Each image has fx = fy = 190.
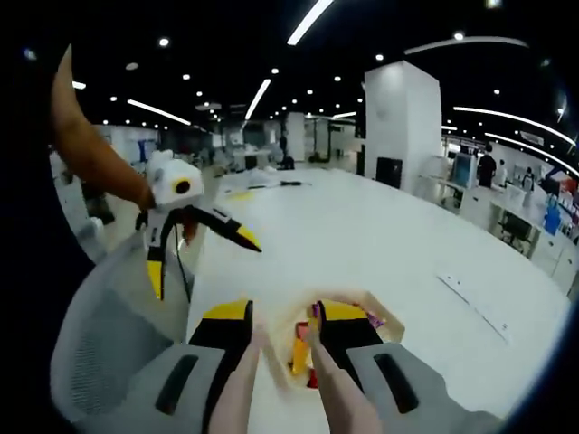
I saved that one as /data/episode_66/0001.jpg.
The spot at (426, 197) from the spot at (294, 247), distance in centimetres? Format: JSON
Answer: {"estimate_cm": 289.0}
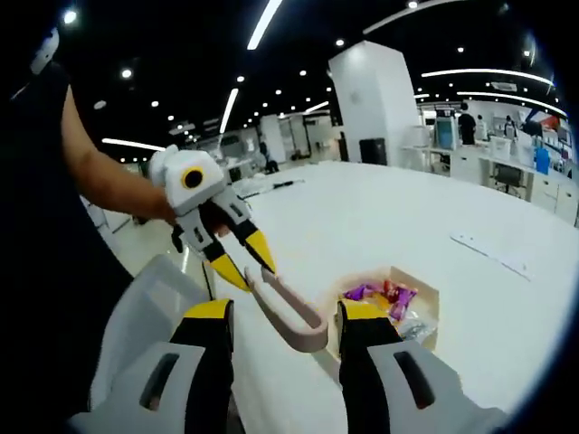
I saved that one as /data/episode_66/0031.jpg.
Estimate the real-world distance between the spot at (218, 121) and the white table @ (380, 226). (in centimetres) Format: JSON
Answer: {"estimate_cm": 636.2}
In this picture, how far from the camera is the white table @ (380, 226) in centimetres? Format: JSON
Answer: {"estimate_cm": 52.7}
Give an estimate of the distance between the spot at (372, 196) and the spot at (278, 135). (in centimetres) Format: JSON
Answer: {"estimate_cm": 563.2}
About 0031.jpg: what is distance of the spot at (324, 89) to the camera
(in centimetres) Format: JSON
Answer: {"estimate_cm": 458.7}
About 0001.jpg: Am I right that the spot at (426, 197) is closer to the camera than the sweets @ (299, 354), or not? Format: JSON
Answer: {"estimate": false}
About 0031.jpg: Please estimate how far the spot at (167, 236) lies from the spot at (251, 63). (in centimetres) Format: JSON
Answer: {"estimate_cm": 381.7}
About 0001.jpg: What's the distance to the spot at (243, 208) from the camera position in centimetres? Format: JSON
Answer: {"estimate_cm": 85.2}
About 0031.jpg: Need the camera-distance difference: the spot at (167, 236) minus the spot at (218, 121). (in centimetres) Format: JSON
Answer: {"estimate_cm": -201.0}
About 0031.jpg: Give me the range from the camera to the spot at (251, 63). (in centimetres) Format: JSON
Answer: {"estimate_cm": 270.4}
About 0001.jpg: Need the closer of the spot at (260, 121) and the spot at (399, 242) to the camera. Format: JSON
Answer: {"estimate": "spot at (399, 242)"}
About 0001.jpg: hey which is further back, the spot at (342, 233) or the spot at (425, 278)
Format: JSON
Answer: {"estimate": "spot at (342, 233)"}
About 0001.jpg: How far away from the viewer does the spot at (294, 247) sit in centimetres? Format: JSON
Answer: {"estimate_cm": 54.2}
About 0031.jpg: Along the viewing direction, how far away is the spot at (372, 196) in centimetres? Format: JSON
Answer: {"estimate_cm": 76.2}
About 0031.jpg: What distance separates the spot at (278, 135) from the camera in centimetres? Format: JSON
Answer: {"estimate_cm": 572.8}
